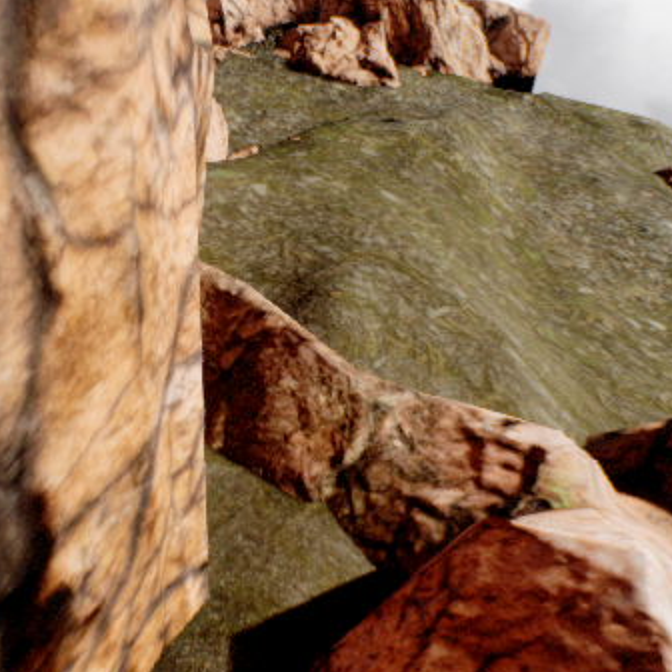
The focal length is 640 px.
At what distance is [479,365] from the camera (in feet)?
64.0

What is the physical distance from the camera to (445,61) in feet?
256

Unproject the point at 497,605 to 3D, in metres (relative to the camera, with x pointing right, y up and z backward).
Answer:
(1.96, -3.41, -8.87)

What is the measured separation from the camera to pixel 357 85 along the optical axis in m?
69.5

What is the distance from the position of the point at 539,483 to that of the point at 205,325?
8723 millimetres

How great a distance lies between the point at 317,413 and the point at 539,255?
2621cm

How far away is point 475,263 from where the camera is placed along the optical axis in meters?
29.5

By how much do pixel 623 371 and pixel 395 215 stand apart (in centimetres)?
1088

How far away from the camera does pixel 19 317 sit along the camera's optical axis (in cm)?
423

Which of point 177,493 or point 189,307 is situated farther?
point 177,493

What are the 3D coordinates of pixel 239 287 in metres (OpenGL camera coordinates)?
(-2.86, 1.45, -18.07)

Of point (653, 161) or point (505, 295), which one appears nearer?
point (505, 295)

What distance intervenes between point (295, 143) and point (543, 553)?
99.4 feet

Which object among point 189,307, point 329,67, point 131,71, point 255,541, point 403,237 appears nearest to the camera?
point 131,71

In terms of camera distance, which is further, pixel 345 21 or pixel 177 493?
pixel 345 21

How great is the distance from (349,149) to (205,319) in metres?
22.5

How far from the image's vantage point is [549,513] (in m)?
12.3

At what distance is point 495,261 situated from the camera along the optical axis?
3203 cm

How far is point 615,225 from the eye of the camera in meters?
46.9

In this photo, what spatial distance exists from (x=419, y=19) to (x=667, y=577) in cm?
7849

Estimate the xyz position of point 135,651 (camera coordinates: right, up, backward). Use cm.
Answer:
(-281, -431, -872)

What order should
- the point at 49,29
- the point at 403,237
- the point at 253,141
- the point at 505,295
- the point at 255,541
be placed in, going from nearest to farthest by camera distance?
the point at 49,29, the point at 255,541, the point at 403,237, the point at 505,295, the point at 253,141

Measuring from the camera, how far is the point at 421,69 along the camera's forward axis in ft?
251
